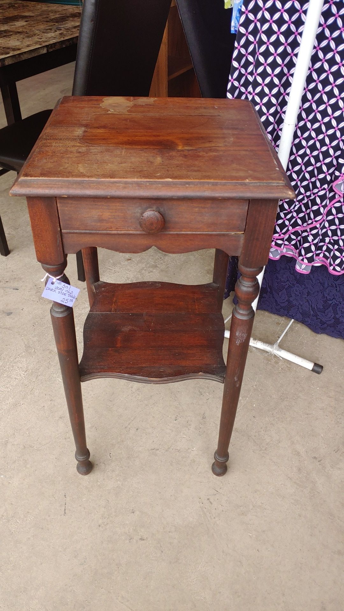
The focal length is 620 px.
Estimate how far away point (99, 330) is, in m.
1.385
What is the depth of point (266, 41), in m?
1.330
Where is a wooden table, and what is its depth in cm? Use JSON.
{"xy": [161, 210], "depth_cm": 102.2}
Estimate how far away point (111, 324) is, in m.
1.405
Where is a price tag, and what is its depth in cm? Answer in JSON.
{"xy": [60, 292], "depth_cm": 110.6}
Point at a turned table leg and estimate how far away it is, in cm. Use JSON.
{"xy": [235, 361], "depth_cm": 119.5}
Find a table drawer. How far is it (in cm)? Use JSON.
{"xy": [151, 215], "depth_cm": 101.0}
